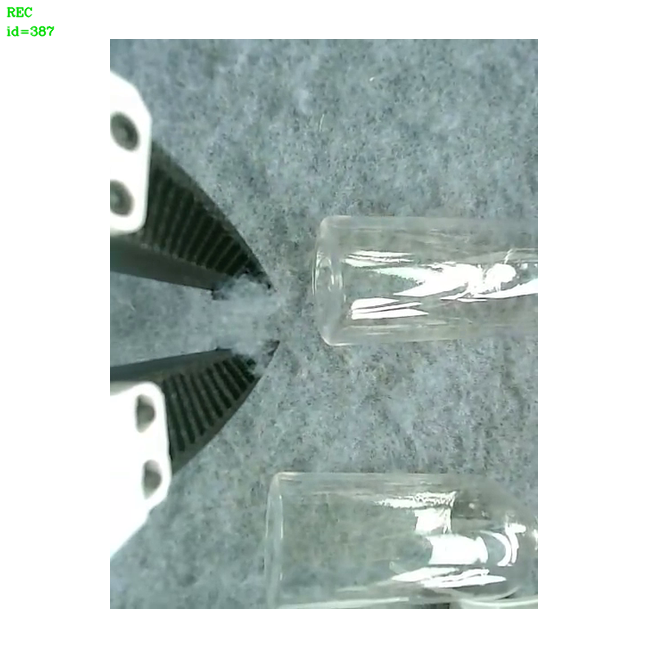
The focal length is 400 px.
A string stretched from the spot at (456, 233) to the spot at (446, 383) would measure 6.0 centimeters.
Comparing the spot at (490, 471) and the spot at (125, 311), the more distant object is the spot at (490, 471).
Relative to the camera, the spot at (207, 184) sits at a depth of 14.0 centimeters.
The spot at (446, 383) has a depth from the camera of 16.5 centimeters.
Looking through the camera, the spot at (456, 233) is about 16.1 centimeters away.
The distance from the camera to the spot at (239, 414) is 14.8 centimeters.
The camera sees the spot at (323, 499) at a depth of 14.5 centimeters.
